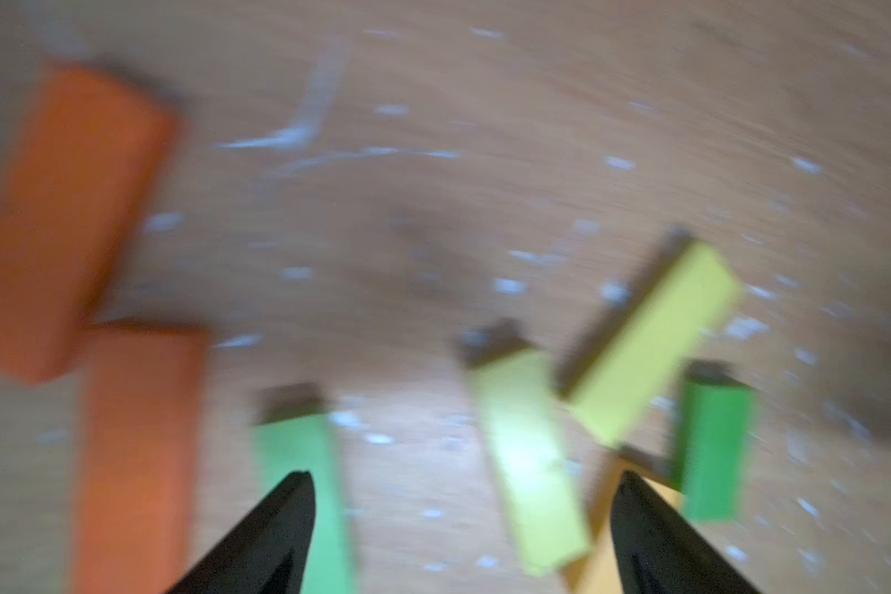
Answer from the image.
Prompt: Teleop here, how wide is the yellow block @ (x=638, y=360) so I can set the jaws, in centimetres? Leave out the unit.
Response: 3.3

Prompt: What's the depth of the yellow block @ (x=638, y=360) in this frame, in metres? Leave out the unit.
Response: 0.157

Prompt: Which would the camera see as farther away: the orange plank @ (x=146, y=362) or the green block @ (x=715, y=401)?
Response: green block

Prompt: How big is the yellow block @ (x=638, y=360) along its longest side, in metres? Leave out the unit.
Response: 0.089

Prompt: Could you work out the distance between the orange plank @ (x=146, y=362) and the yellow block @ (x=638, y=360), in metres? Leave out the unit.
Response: 0.180

